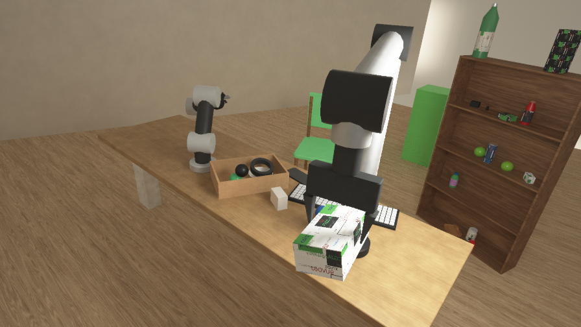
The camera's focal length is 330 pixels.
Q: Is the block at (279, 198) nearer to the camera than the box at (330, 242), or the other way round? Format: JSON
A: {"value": "box"}
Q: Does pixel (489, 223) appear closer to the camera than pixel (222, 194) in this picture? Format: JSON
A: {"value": false}
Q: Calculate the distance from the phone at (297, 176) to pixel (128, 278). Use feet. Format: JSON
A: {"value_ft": 4.2}
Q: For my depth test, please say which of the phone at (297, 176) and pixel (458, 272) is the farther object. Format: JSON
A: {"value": "phone at (297, 176)"}
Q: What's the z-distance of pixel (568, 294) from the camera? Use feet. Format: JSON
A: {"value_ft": 6.7}
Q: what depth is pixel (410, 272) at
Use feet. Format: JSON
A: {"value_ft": 3.4}
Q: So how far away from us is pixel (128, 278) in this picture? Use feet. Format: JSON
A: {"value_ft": 6.4}
